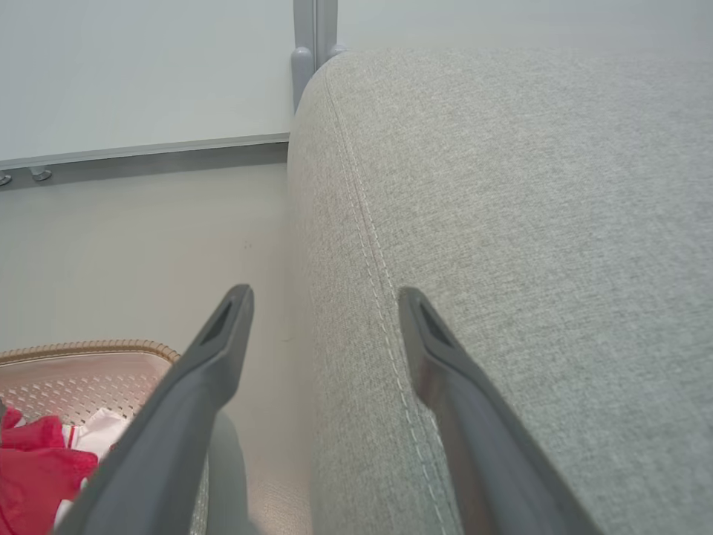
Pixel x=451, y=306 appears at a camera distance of 15.7 cm.
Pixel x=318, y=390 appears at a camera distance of 19.6 cm.
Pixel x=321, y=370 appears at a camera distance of 19.6 cm.
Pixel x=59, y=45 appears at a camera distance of 52.7 cm.
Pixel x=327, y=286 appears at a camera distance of 20.9 cm.
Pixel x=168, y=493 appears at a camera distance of 5.8 cm.
